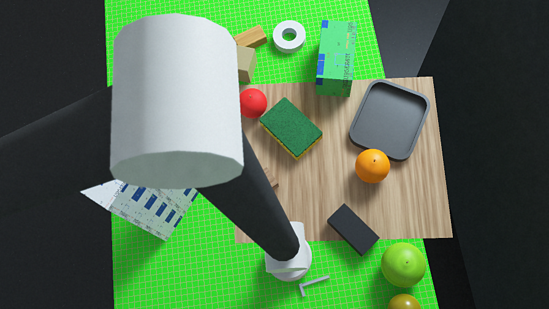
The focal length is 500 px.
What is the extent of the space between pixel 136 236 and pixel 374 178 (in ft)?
1.52

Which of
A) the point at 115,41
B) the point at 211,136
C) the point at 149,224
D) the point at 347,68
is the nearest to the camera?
the point at 211,136

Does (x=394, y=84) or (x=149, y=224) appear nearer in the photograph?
(x=149, y=224)

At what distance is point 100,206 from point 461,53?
1380 mm

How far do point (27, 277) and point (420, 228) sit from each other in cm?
151.9

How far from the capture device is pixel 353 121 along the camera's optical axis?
0.98 metres

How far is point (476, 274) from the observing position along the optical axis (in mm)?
1637

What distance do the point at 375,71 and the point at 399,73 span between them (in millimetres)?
1006

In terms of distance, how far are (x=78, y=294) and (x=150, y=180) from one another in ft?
5.71

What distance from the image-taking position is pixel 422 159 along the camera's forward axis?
965 millimetres

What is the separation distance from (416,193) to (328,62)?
0.986ft

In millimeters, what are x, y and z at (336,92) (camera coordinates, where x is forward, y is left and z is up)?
(1001, -125, 125)

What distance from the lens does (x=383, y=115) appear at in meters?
1.00

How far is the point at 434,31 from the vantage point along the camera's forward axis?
2031mm

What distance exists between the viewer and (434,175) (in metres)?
0.95

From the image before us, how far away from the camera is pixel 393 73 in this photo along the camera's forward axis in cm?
198.5

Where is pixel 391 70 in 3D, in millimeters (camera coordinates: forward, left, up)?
(1989, -468, 334)

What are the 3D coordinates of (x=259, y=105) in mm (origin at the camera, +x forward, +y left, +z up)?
(973, 29, 95)

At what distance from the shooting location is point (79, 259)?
1840 mm

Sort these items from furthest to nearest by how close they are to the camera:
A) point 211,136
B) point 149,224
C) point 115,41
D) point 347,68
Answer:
point 347,68, point 149,224, point 115,41, point 211,136

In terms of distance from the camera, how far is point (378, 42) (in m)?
2.03

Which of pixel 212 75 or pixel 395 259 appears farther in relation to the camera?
pixel 395 259
